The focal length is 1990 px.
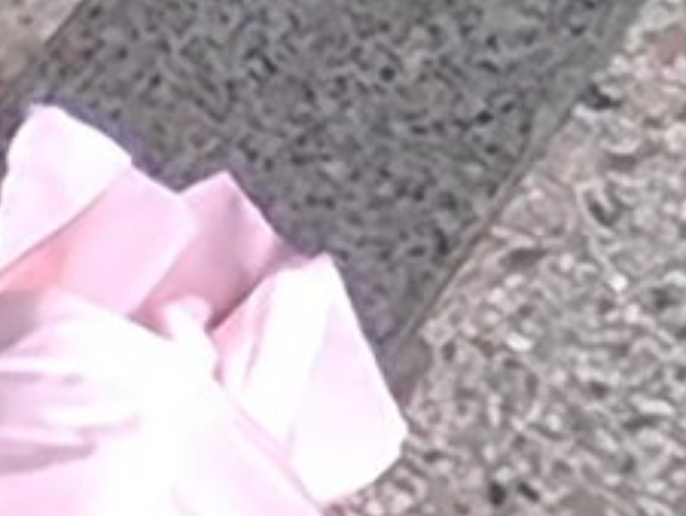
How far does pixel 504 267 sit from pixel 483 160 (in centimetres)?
6.5

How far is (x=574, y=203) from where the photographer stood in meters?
1.028

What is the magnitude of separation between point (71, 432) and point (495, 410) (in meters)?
0.509

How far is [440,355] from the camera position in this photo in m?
0.983

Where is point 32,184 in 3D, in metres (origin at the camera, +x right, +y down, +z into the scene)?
(-0.144, -0.034, 0.917)

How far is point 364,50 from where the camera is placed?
1078mm

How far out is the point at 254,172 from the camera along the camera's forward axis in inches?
40.68

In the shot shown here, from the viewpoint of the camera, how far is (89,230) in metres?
0.929

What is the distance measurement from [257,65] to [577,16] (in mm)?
173

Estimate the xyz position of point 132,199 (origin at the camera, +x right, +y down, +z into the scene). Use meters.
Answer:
(-0.102, -0.028, 0.964)

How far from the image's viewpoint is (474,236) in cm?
101.7

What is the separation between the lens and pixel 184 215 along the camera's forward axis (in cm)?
98.4

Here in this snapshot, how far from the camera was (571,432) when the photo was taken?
0.965 metres

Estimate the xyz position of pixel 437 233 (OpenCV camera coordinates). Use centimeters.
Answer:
(4.7, -1.2, 101.6)

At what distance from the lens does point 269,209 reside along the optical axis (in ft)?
3.349
